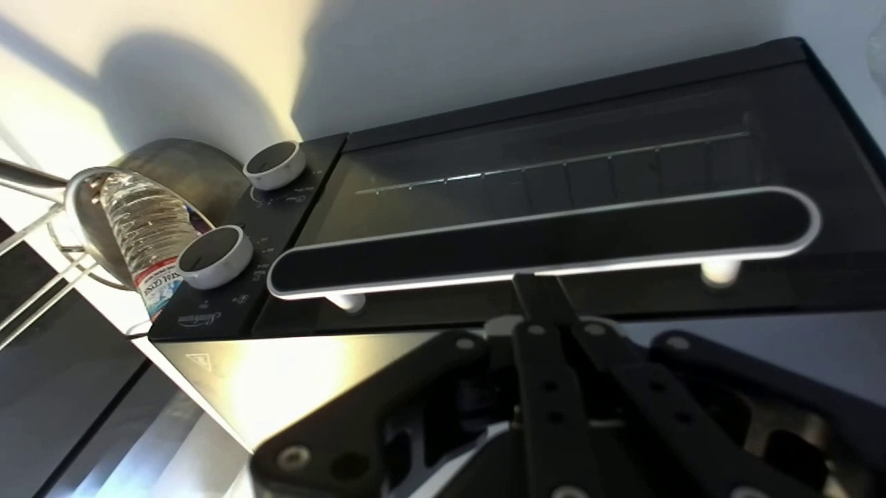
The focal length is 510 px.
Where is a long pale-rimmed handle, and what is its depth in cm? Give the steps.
Pixel: (547, 239)
Opposite edges: (269, 290), (820, 227)
Span in the image = √((820 - 269)² + (290 - 227)²) = 555 px
Physical span ≈ 20.3 cm
Distance from the camera = focal length × physical span / span in the image = 510 × 20.3 / 555 = 18.7 cm
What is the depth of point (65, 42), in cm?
42.5
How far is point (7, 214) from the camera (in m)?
0.597
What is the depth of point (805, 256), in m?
0.188
